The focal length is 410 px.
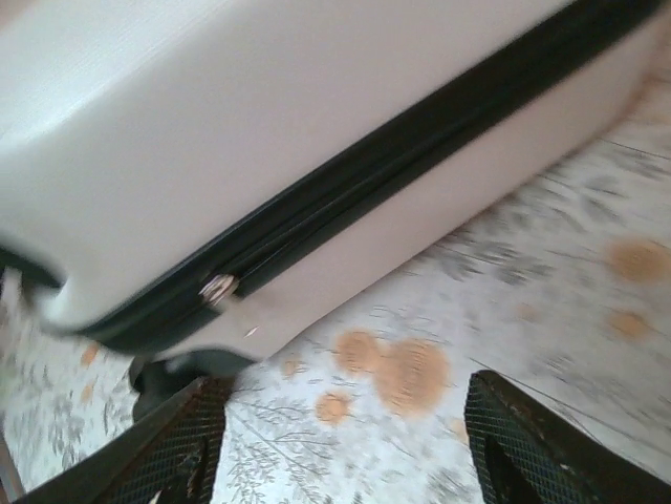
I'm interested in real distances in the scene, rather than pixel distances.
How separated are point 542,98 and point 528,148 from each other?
3.5cm

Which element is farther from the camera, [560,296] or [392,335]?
[392,335]

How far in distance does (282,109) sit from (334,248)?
83 mm

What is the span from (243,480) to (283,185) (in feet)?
0.682

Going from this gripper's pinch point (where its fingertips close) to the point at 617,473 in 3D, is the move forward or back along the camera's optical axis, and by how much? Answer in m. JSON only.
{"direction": "back", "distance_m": 0.043}

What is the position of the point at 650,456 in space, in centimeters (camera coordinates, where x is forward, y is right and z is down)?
(18.4, 14.3, 9.1)

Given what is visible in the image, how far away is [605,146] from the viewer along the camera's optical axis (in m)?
0.257

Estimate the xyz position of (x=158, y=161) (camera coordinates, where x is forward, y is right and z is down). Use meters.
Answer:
(0.138, -0.060, -0.032)

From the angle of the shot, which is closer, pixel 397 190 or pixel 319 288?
pixel 397 190

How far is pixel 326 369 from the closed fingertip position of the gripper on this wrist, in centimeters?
18.6

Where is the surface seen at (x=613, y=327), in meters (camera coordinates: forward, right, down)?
(0.213, 0.146, 0.037)

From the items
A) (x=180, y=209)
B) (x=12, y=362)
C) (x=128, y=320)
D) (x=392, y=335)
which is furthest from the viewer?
(x=12, y=362)

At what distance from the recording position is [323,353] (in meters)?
0.283

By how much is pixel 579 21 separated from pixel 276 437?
28.1 centimetres

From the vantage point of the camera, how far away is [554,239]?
0.809 feet

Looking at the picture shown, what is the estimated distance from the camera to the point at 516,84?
0.177 m

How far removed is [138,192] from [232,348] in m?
0.118

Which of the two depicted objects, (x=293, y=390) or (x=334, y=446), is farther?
(x=293, y=390)

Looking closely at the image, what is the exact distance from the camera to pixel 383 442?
0.239 metres

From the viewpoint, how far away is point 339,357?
0.276 m

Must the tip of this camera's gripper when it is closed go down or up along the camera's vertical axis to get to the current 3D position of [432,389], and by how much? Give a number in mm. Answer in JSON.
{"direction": "down", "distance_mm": 46}

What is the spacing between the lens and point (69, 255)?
0.486ft

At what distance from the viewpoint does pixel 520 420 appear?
6.8 centimetres

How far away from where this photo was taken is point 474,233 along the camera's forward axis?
0.891 feet

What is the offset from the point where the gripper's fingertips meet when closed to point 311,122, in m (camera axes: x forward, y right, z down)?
(0.054, -0.011, -0.081)

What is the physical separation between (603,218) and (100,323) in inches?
10.69

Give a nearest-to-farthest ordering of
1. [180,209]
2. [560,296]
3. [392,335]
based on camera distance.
[180,209] < [560,296] < [392,335]
